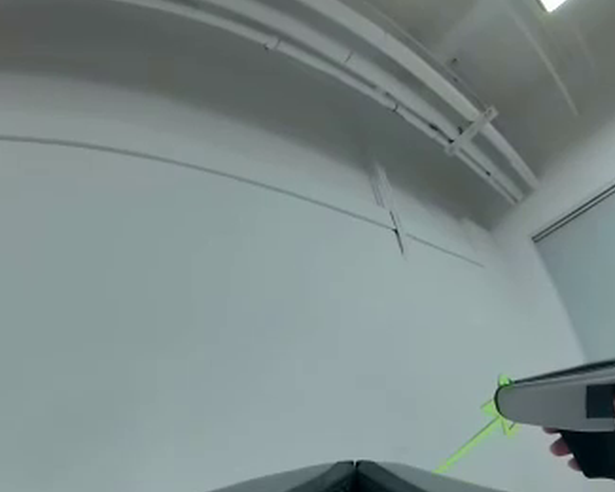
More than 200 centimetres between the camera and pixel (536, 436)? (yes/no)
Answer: no
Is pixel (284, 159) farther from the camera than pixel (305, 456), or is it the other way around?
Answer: pixel (284, 159)
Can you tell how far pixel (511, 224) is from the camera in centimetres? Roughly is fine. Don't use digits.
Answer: one hundred eighty-four centimetres
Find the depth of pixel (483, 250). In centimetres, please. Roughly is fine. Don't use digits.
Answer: one hundred seventy-one centimetres
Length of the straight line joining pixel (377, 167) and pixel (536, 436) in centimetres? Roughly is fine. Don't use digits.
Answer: one hundred sixty-seven centimetres
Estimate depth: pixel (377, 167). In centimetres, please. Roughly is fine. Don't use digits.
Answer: one hundred fifty-nine centimetres
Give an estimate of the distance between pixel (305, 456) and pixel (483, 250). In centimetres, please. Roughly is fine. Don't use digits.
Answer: one hundred seventy-three centimetres
